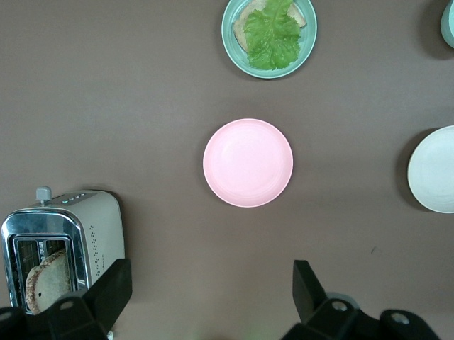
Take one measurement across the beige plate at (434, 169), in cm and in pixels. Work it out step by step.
Real size ≈ 16.9 cm
Edge pixels: (430, 134), (430, 210)
Size in pixels = 210 − 134 = 76 px
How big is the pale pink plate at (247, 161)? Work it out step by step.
Real size ≈ 20.0 cm
Edge pixels: (203, 162), (293, 162)
Size in pixels = 293 − 203 = 90 px
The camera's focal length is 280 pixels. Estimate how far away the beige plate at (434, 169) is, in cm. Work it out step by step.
Depth = focal length × real size / size in pixels = 280 × 16.9 / 76 = 62.3 cm
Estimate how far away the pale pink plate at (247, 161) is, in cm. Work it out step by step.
Depth = focal length × real size / size in pixels = 280 × 20.0 / 90 = 62.2 cm
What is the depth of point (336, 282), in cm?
67.2
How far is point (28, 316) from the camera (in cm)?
10.9
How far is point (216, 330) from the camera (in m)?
0.696
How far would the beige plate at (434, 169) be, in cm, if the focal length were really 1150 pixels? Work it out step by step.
Depth = focal length × real size / size in pixels = 1150 × 16.9 / 76 = 255.7 cm
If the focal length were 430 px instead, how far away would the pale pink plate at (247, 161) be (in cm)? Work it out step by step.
Depth = focal length × real size / size in pixels = 430 × 20.0 / 90 = 95.6 cm
